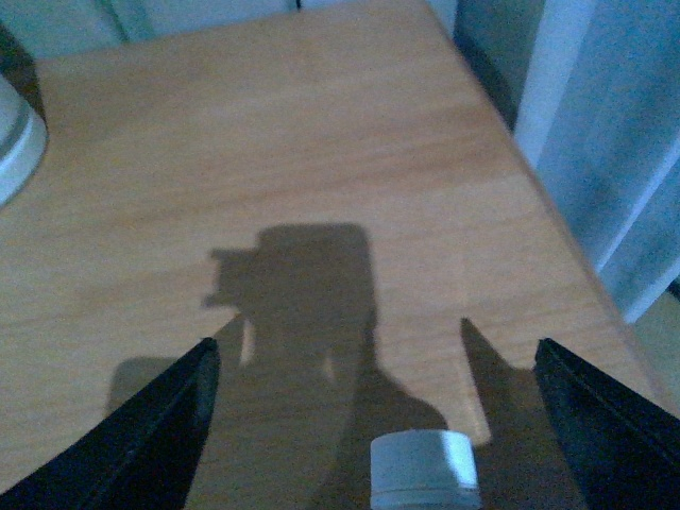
Prompt: Is the gripper more to the left than the ribbed white container located at x=22, y=128 is?
Response: no

Prompt: In the eye-in-hand camera, how far vertically is the ribbed white container located at x=22, y=128 from the gripper's approach line?
Response: 17mm up

Prompt: By how much should the gripper move forward to bring its tips level with the ribbed white container located at x=22, y=128?
Response: 161mm

